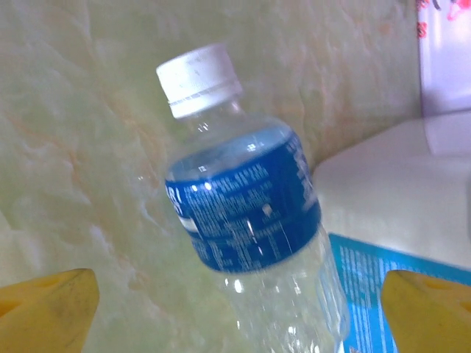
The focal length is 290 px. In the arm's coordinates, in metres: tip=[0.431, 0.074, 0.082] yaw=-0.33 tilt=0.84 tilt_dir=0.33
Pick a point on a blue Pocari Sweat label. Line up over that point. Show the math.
Blue Pocari Sweat label: pixel (249, 216)
Going straight down, the gripper lands at: (152, 230)
Error right in the image ≈ 0.015 m
Error up in the image ≈ 0.014 m
Image right, in the arm's axes = (cos(yaw), sin(yaw)) = (cos(-0.33), sin(-0.33)) = (0.946, -0.324)
Image up, in the arm's axes = (-sin(yaw), cos(yaw)) = (0.324, 0.946)
Move = error right · image right + error up · image up = 0.015 · (0.946, -0.324) + 0.014 · (0.324, 0.946) = (0.019, 0.008) m
Goal = tip + move = (0.431, 0.074) + (0.019, 0.008) = (0.450, 0.082) m
Distance to move = √(0.019² + 0.008²) = 0.021 m
Lined up before the move (within 0.02 m)? 0.021 ≥ 0.02, so no
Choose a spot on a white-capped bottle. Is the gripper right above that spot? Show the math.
White-capped bottle: pixel (241, 193)
Going straight down, the gripper lands at: (152, 230)
Error right in the image ≈ 0.012 m
Error up in the image ≈ 0.023 m
Image right, in the arm's axes = (cos(yaw), sin(yaw)) = (cos(-0.33), sin(-0.33)) = (0.946, -0.324)
Image up, in the arm's axes = (-sin(yaw), cos(yaw)) = (0.324, 0.946)
Move = error right · image right + error up · image up = 0.012 · (0.946, -0.324) + 0.023 · (0.324, 0.946) = (0.019, 0.018) m
Goal = tip + move = (0.431, 0.074) + (0.019, 0.018) = (0.450, 0.092) m
Distance to move = √(0.019² + 0.018²) = 0.026 m
Lined up (within 0.02 m)? 0.026 ≥ 0.02, so no
